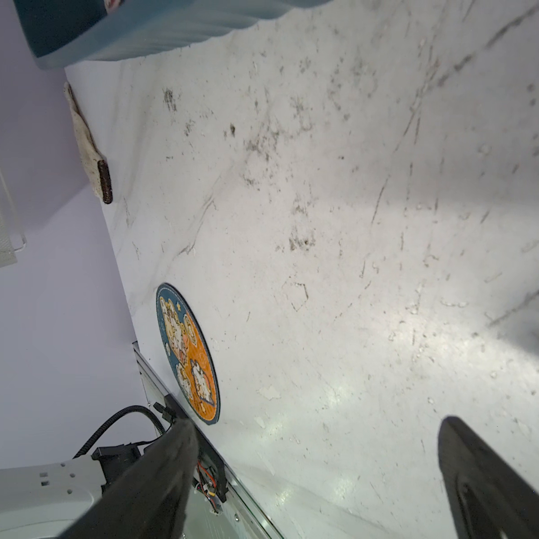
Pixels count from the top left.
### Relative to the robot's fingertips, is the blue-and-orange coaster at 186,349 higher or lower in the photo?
higher

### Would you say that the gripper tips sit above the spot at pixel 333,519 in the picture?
yes

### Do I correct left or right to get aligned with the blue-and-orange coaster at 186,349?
left

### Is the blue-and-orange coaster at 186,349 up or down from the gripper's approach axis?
down

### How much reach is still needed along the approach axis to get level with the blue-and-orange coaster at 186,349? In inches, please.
9.4 in

